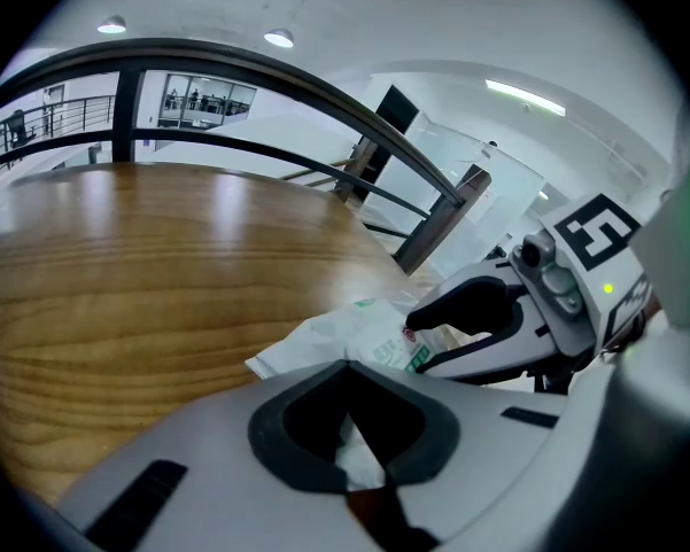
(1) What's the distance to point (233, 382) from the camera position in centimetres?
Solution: 9.8
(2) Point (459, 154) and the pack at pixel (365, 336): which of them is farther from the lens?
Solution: point (459, 154)
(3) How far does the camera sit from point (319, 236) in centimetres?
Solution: 29.5
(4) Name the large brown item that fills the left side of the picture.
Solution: wooden table
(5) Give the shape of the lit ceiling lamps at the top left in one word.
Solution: Round
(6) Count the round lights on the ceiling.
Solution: two
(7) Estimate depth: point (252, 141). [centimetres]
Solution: 38.0
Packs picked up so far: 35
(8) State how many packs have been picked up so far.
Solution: So far, 35 packs have been picked up.
